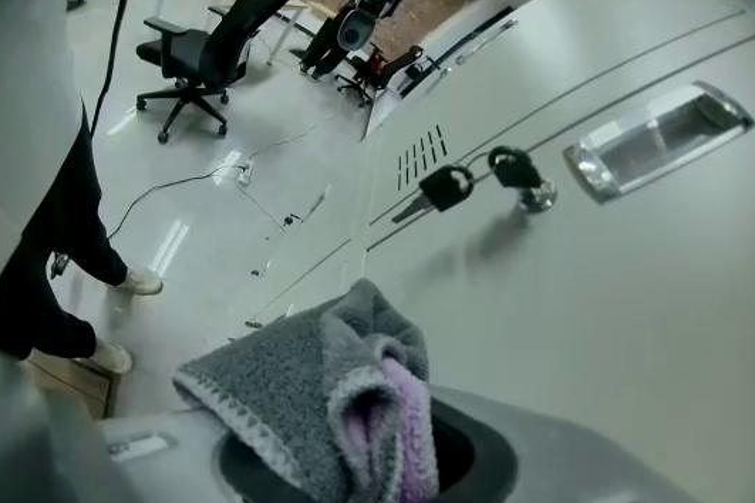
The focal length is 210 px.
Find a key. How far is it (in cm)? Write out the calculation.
Pixel: (445, 188)
Edges: (422, 181), (439, 211)
Apparent size = √((439 - 422)² + (211 - 181)²) = 34 px
Real size ≈ 1.8 cm
Depth = focal length × real size / apparent size = 210 × 1.8 / 34 = 11.1 cm
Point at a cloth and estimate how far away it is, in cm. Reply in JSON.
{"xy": [303, 390], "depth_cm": 6.0}
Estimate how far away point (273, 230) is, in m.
1.185
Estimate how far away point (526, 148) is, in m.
0.103
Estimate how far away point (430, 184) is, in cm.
10.3
